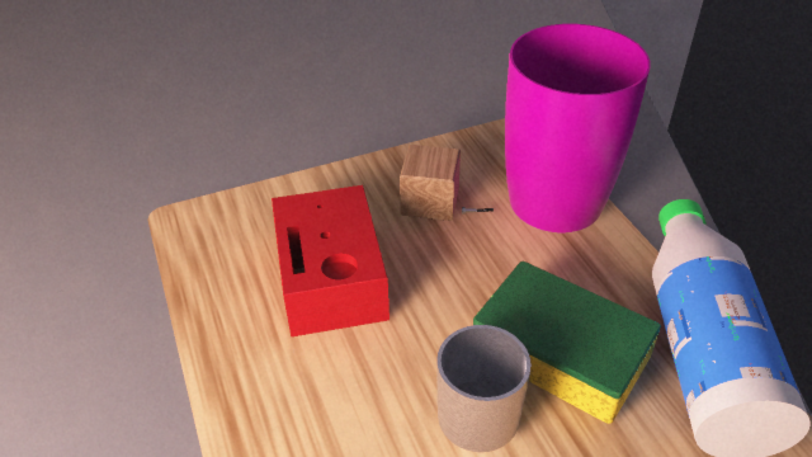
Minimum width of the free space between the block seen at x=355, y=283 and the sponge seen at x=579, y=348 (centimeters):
6.0
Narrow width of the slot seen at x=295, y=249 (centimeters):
0.8
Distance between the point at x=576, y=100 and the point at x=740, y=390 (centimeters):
20.1
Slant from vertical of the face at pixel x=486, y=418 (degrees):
1
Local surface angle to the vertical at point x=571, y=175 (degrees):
4
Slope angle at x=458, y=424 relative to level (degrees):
88
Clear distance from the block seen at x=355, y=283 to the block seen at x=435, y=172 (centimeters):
2.9
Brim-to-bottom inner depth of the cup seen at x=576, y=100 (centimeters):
12.8
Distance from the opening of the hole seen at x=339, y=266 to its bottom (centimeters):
0.8
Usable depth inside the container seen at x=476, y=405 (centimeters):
5.2
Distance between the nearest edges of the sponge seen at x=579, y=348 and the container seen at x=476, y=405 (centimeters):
1.3
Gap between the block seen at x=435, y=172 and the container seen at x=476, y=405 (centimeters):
15.0
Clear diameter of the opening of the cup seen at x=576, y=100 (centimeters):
9.2
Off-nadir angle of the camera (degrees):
47
